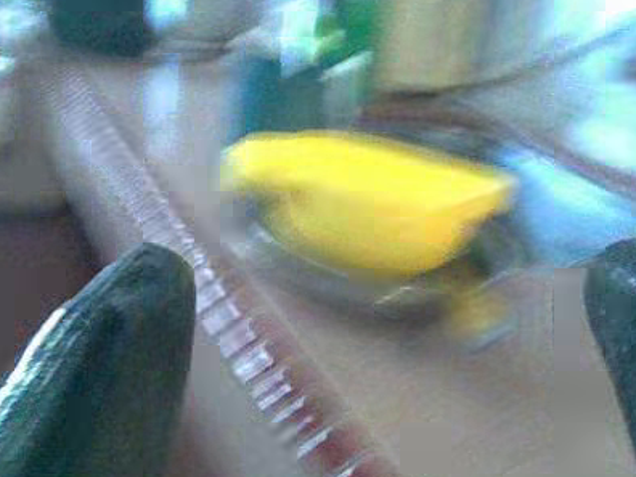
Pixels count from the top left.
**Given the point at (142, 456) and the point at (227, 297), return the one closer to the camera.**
the point at (142, 456)

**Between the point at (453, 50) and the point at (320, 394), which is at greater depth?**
the point at (453, 50)

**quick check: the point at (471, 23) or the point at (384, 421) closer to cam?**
the point at (384, 421)

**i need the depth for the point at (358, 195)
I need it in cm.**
29 cm

